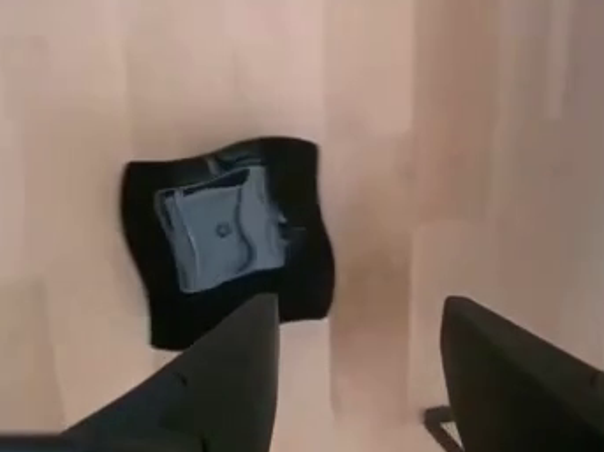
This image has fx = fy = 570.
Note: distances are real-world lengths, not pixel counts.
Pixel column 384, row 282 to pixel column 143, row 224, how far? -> I'd say 14.4 cm.
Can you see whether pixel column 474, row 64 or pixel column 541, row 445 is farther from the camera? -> Looks like pixel column 474, row 64.
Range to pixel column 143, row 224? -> Roughly 25.5 cm.
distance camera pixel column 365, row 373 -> The camera is 34.1 cm from pixel column 365, row 373.
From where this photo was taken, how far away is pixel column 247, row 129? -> Roughly 28.8 cm from the viewpoint.
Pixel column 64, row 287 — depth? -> 27.9 cm or so.
